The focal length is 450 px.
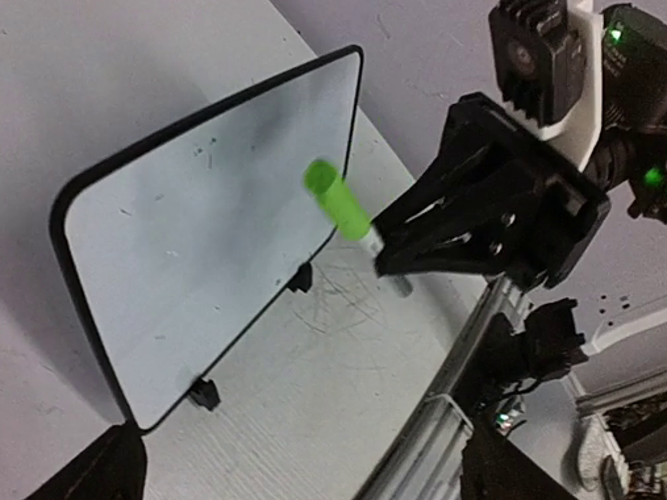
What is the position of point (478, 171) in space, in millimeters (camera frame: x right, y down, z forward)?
(69, -37, 205)

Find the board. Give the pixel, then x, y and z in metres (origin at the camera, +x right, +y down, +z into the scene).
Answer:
[186,244], at (-0.083, -0.003, 0.244)

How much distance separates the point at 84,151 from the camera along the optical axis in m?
0.37

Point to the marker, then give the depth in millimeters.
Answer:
(338,200), 154 millimeters

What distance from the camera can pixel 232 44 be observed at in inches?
22.44

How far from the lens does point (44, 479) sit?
0.24 meters

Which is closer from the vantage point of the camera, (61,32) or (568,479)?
(61,32)

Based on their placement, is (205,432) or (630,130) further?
(205,432)

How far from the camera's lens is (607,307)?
0.47 meters

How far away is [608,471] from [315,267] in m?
0.70

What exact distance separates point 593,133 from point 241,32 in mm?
558

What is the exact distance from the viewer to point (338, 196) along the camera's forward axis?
15.3 cm

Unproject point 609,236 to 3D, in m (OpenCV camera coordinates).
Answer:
(0.422, -0.015, 0.597)

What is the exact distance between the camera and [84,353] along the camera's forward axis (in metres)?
0.30

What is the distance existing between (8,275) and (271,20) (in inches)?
22.40

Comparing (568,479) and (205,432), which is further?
(568,479)

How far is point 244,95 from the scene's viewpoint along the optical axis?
0.24 meters

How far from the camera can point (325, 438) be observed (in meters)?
0.40

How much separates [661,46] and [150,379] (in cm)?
35.9
